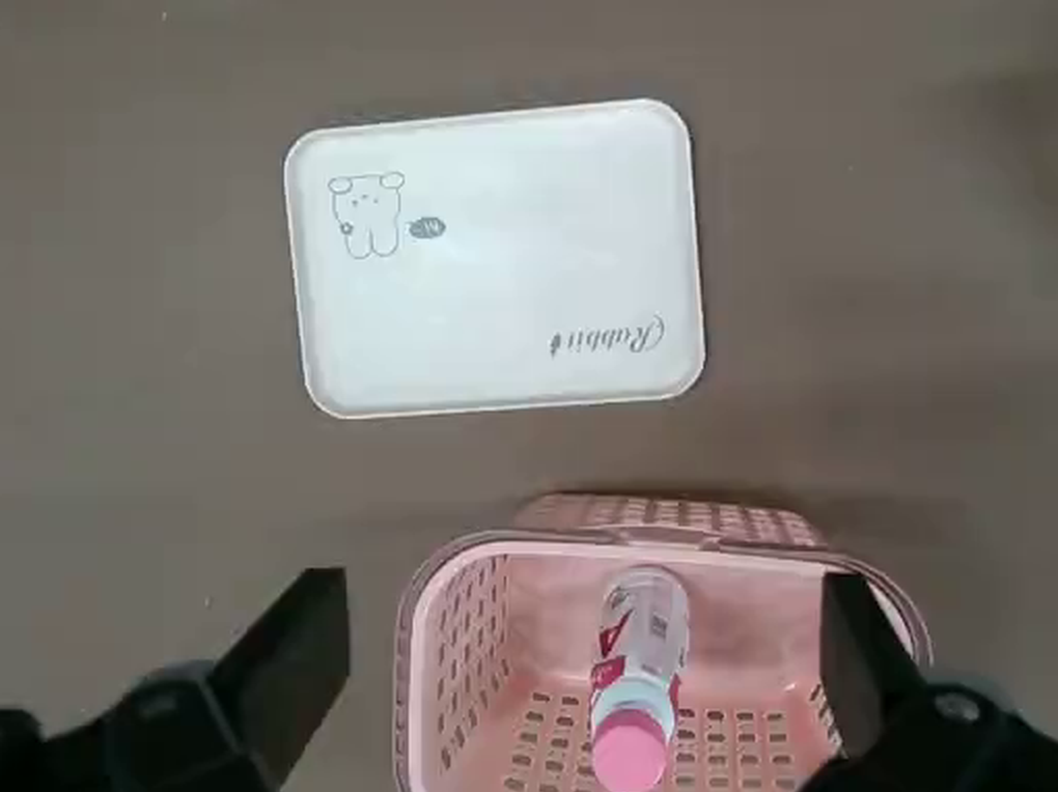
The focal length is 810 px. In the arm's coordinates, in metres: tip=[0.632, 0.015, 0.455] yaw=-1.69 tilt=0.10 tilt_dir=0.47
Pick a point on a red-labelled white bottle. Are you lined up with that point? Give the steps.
Red-labelled white bottle: at (637, 676)
Going straight down, the gripper lands at: (665, 364)
Offset right in the picture: about -0.011 m
Offset up in the picture: about -0.162 m
Picture right, in the arm's axes = (cos(yaw), sin(yaw)) = (cos(-1.69), sin(-1.69)) = (-0.119, -0.993)
Picture up, in the arm's axes = (-sin(yaw), cos(yaw)) = (0.993, -0.119)
Move = offset right * picture right + offset up * picture up = -0.011 * (-0.119, -0.993) + (-0.162) * (0.993, -0.119) = (-0.160, 0.030) m
Target = tip + move = (0.632, 0.015) + (-0.160, 0.030) = (0.472, 0.045) m
Length of the move = sqrt((-0.160)^2 + 0.030^2) = 0.163 m
Lined up (within 0.02 m)? 0.163 >= 0.02, so no
